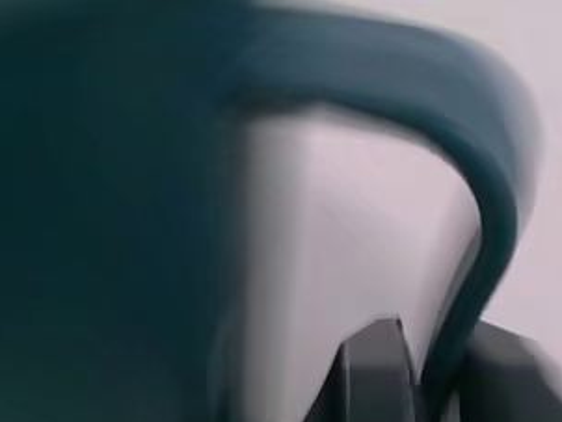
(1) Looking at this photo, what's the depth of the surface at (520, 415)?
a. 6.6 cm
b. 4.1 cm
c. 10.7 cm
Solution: a
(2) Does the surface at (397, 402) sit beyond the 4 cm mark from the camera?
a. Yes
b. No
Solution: a
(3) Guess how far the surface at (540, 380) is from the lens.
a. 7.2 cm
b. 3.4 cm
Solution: a
